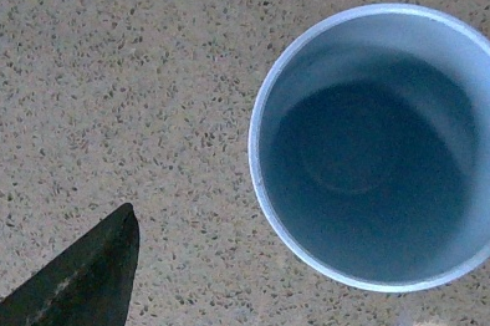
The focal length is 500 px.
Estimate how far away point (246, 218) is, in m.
0.235
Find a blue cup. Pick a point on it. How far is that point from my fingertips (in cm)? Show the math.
Where the fingertips would meet: pixel (335, 217), depth ≈ 10.2 cm
Blue cup: pixel (393, 137), depth ≈ 23.9 cm
Forward = object depth - fingertip depth = 23.9 - 10.2 = 13.7 cm
Right of the fingertips ≈ 4.0 cm
Down from the fingertips ≈ -1.0 cm
Distance = sqrt(forward^2 + right^2 + down^2) = sqrt(13.7^2 + 4.0^2 + (-1.0)^2) = 14.3 cm
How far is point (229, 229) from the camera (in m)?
0.235
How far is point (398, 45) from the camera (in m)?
0.162
